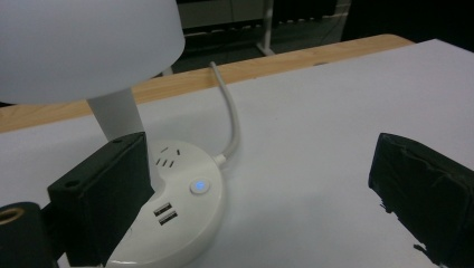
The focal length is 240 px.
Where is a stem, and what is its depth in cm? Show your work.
Location: (117, 114)
Edges: (97, 121), (136, 109)
Apparent span = sqrt((136 - 97)^2 + (121 - 109)^2) = 41 px
True span: about 2.2 cm
Distance = focal length * true span / apparent span = 240 * 2.2 / 41 = 12.9 cm
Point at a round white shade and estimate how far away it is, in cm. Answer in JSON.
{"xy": [84, 45], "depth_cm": 8.5}
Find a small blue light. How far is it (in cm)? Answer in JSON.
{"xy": [199, 185], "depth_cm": 19.6}
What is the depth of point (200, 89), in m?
0.381
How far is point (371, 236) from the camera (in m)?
0.195
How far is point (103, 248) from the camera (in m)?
0.065
